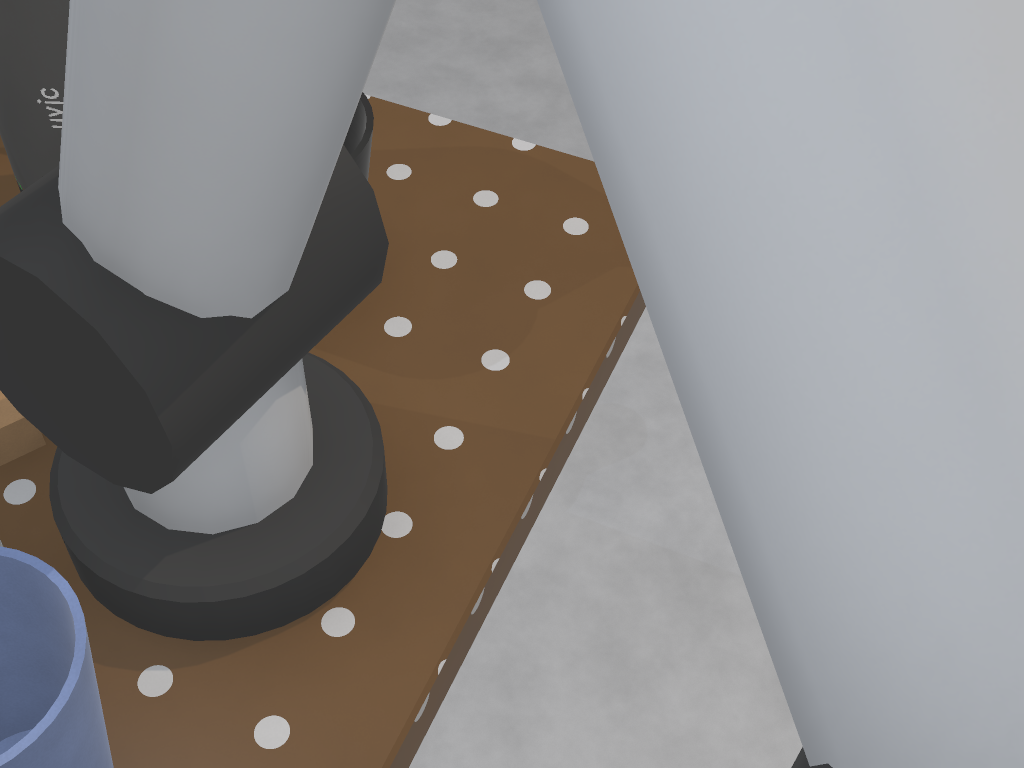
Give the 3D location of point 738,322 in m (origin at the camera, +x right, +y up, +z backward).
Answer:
(0.027, 0.007, -0.150)

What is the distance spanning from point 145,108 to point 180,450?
4.67 inches

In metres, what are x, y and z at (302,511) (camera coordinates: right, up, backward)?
(-0.077, -0.047, -0.470)

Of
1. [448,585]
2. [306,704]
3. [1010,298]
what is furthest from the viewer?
[448,585]

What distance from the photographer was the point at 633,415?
1452 mm

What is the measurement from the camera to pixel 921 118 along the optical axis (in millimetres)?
133

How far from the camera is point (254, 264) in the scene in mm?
353

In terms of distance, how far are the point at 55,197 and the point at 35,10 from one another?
154 millimetres

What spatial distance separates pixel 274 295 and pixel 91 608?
171 millimetres

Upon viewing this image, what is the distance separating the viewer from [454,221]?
627 millimetres

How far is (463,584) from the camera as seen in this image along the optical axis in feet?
1.613

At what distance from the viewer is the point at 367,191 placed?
41.1 cm

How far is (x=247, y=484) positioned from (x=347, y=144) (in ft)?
0.594

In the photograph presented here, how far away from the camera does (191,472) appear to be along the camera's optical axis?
17.10 inches

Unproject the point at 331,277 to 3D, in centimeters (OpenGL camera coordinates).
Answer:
(-5.8, 3.4, -40.7)

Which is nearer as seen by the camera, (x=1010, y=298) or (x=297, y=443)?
(x=1010, y=298)

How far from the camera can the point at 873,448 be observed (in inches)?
5.64

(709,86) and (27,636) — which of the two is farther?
(27,636)

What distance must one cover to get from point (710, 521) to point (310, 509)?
0.939 metres

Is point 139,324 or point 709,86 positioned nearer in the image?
point 709,86

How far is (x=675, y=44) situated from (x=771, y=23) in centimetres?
1.2

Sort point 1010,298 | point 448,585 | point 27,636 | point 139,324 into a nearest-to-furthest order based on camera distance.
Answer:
point 1010,298 < point 139,324 < point 27,636 < point 448,585

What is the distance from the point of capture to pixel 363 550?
1.595ft
